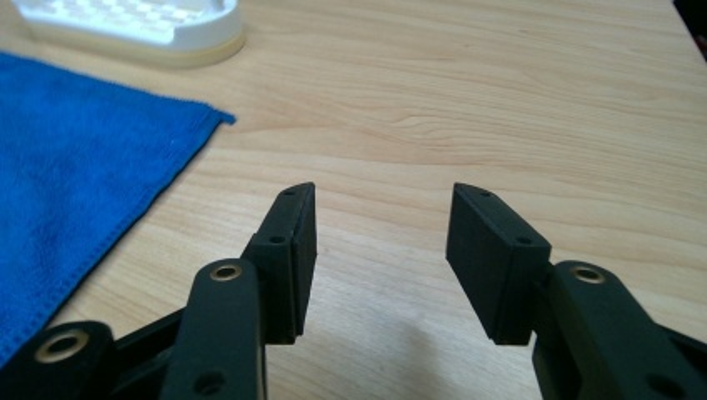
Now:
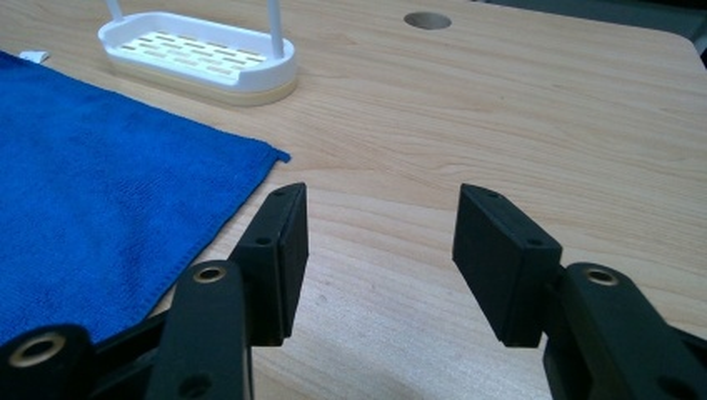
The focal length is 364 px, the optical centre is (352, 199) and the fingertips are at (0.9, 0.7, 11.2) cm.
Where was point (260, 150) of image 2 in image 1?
[199, 112]
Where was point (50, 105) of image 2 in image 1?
out of view
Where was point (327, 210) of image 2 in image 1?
[276, 172]
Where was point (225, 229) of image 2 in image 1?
[161, 199]
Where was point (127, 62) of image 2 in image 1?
[47, 25]
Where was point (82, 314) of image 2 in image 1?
out of view
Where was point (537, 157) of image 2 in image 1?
[503, 104]
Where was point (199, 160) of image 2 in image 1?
[131, 127]
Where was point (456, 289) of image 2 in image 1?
[417, 246]
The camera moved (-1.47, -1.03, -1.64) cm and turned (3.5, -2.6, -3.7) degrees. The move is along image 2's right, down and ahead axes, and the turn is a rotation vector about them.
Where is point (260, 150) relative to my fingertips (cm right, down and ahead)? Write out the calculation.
Match in image 1: (199, 112)
Lens distortion: small
Corrected for the turn = (199, 112) rotated by (-3.5, 2.6, 3.7) degrees = (225, 128)
Shift in x = 225 - 260 = -35 px
Pixels from centre = 225 - 352 = -127 px
Depth = (focal length × move right - pixels from centre × move ahead) / shift = (364 × (-1.47) - (-127) × (-1.64)) / (-35) = (-535.08 - 208.28) / (-35) = -743.36 / (-35) = 21.2 cm
Right of the camera = (x - centre x) × depth / focal length = (260 - 352) × 21.2 / 364 = -5.4 cm
Down from the camera = (y - centre y) × depth / focal length = (150 - 199) × 21.2 / 364 = -2.9 cm
Offset = (right, down, depth) - fingertips = (-5.4, -2.9, 21.2) - (0.9, 0.7, 11.2) = (-6.3, -3.6, 10.0) cm
Would closing now pinch that exact spot? no
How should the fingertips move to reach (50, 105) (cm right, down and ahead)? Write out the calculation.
Match in image 1: out of view, so can't triangulate
Depth by eye ≈ 24.1 cm
Right of the camera ≈ -20.2 cm
Down from the camera ≈ -6.3 cm
Offset = (right, down, depth) - fingertips = (-20.2, -6.3, 24.1) - (0.9, 0.7, 11.2) = (-21.1, -7.0, 12.9) cm
Would closing now pinch that exact spot? no
